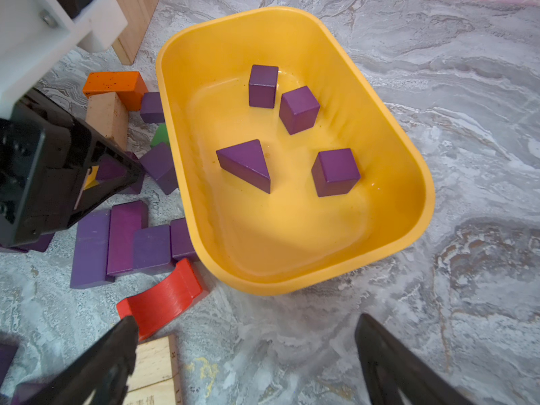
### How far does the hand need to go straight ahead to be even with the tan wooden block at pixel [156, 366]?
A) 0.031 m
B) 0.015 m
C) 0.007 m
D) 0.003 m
A)

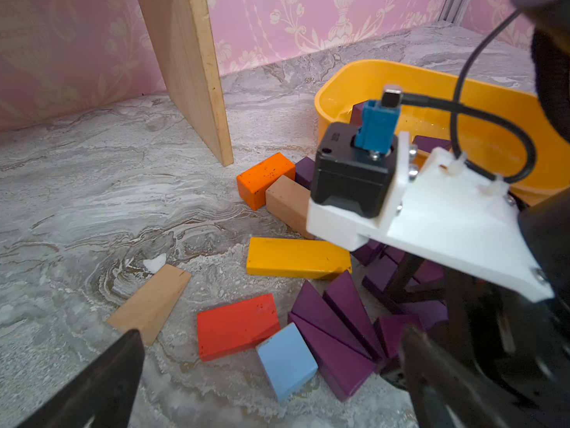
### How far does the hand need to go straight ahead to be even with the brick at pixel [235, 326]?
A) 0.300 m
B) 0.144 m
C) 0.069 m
C)

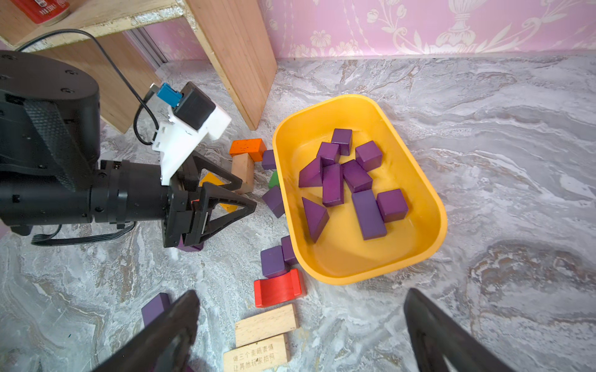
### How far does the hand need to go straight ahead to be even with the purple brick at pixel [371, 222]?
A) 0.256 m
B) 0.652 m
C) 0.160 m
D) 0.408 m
C)

